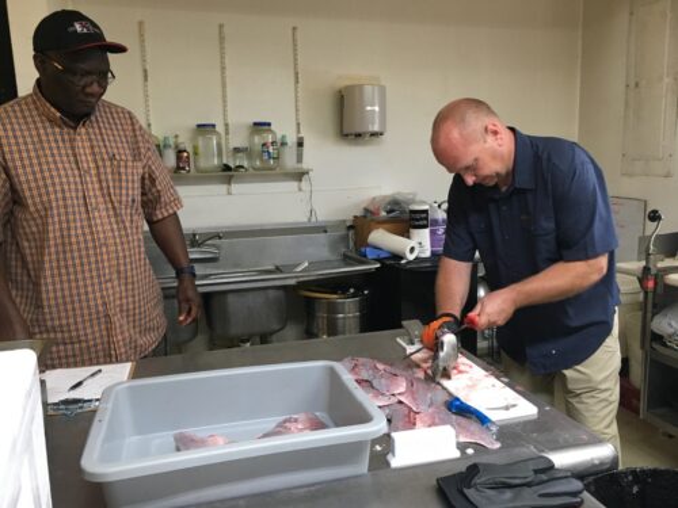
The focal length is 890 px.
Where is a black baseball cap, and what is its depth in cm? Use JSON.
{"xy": [71, 34], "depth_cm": 257.8}
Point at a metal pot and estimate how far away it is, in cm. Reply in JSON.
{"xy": [335, 312], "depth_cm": 384.7}
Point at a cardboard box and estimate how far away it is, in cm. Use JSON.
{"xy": [377, 224], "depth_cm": 404.9}
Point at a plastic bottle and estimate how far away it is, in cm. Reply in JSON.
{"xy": [421, 228], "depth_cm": 392.5}
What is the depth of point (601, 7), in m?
4.430
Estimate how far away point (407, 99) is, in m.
4.345
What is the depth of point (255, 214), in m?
4.176
